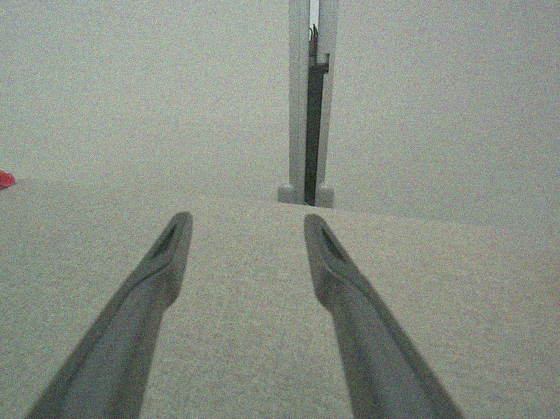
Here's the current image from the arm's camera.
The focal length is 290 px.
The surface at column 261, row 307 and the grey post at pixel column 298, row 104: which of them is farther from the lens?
the grey post at pixel column 298, row 104
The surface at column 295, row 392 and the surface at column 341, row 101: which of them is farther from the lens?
the surface at column 341, row 101
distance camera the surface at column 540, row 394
approximately 13.2 cm
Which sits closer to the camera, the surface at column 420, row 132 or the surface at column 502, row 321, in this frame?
the surface at column 502, row 321
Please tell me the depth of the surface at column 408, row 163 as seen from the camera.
approximately 58.4 cm
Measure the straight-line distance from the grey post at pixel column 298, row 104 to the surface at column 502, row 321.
approximately 49.5 cm
